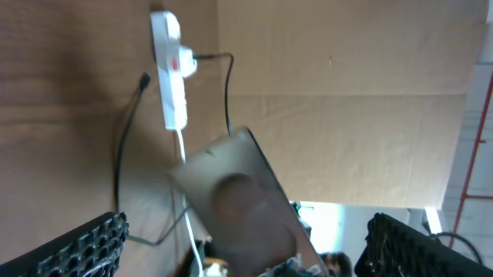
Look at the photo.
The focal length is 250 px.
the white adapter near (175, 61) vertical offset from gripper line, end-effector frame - Up: 0.2 centimetres.
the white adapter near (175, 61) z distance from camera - 43.2 centimetres.
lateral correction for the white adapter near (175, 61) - Left: 12.7 centimetres.
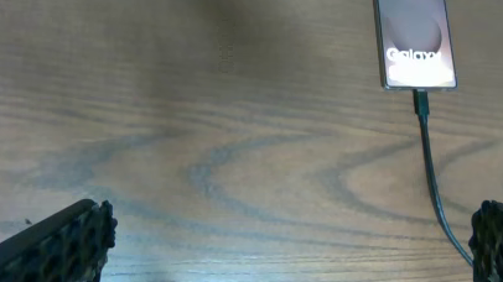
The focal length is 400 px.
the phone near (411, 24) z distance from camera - 40.5 centimetres.
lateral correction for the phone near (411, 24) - Right: 11.9 centimetres.
